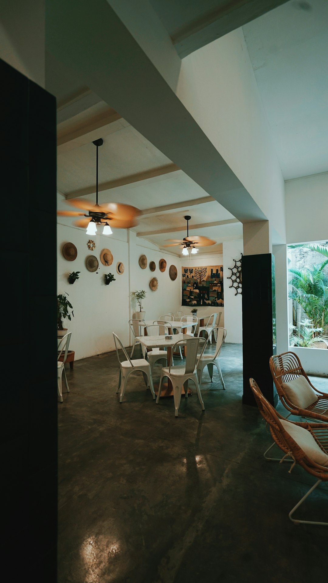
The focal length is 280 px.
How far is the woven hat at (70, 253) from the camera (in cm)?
562.1
